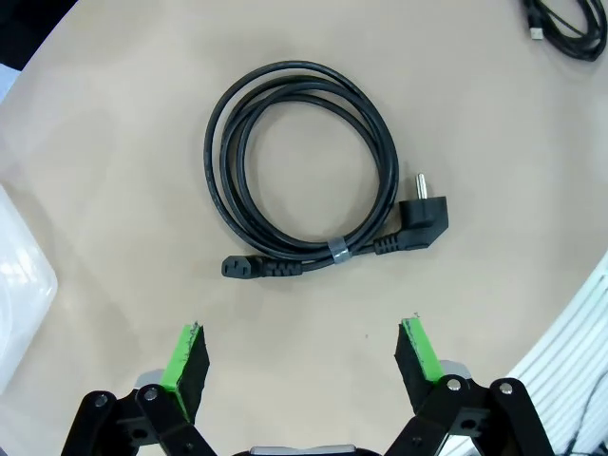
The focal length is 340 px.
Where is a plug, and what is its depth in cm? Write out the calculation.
Pixel: (423, 214)
Endpoints: (400, 214), (436, 238)
Span in pixels = sqrt((436 - 400)^2 + (238 - 214)^2) = 43 px
Physical span ≈ 3.3 cm
Depth = focal length * physical span / span in pixels = 340 * 3.3 / 43 = 26.1 cm
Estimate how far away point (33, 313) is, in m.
0.263
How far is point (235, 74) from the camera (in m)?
0.262
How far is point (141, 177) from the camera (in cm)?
27.1
